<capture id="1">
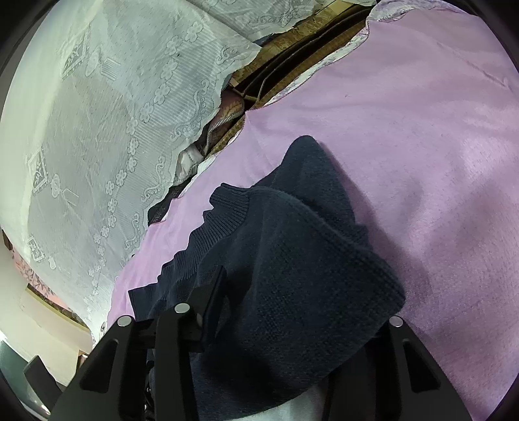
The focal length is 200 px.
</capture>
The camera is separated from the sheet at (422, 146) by 3.3 in.
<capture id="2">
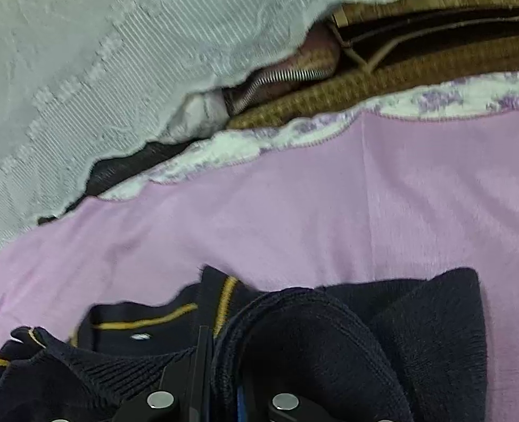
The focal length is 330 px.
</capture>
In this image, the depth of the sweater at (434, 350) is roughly 4.0 in.
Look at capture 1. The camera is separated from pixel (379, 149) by 4.3 in.
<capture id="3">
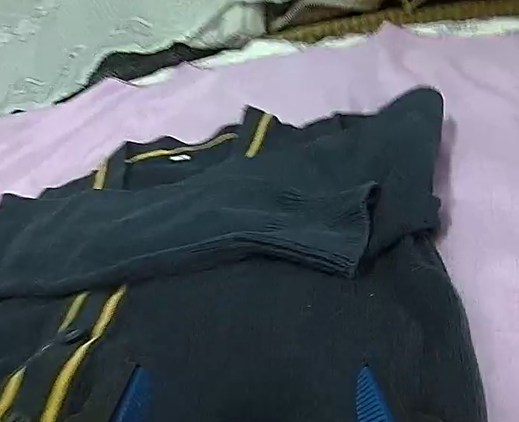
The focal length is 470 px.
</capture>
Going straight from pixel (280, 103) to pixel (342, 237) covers 8.0 in.
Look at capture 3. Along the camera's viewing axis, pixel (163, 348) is 7.3 in out.
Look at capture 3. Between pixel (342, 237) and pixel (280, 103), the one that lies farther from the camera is pixel (280, 103).
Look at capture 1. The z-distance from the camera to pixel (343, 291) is 2.8 in.
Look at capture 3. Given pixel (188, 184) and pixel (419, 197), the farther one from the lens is pixel (188, 184).
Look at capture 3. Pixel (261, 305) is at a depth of 7.7 in.
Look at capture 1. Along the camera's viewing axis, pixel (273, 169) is 7.5 in out.
